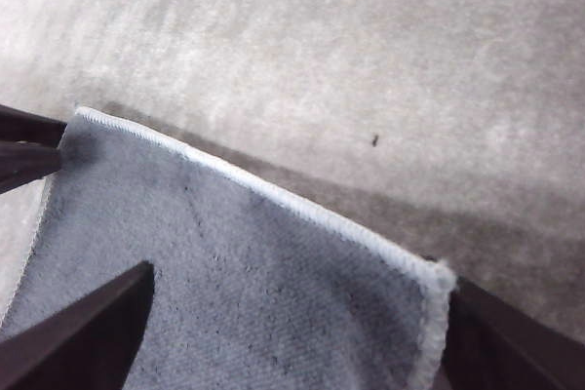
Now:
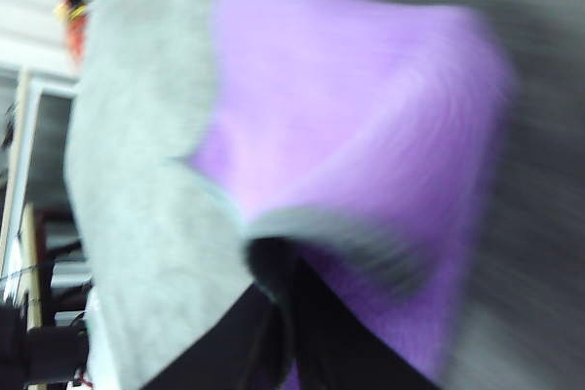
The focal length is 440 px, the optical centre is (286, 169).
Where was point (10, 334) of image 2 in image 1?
out of view
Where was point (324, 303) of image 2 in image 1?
on the gripper
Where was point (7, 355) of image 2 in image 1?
out of view
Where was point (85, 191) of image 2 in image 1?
out of view
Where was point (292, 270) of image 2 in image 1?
on the gripper
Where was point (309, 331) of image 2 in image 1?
on the gripper
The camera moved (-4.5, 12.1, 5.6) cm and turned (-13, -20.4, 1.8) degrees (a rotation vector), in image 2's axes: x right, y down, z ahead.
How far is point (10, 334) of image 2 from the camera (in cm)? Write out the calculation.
In image 1: out of view, so can't triangulate
Estimated depth ~ 46.3 cm
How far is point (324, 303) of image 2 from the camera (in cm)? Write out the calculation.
In image 1: it moves with the camera, so can't triangulate
Estimated depth ~ 9.7 cm
